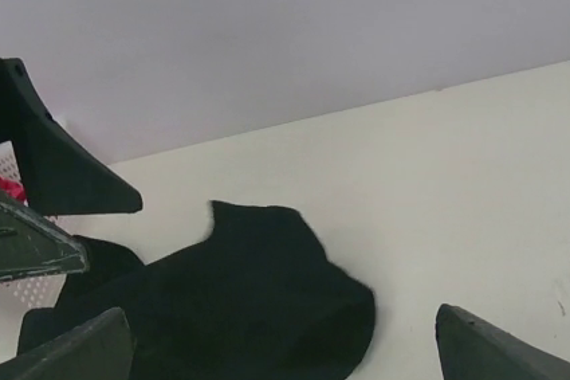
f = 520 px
the black cloth near [248, 324] left-right relation to gripper - Left
forward gap from the jaw tips along the gripper's pointing direction to the black cloth near [248, 324] - 18.5 cm
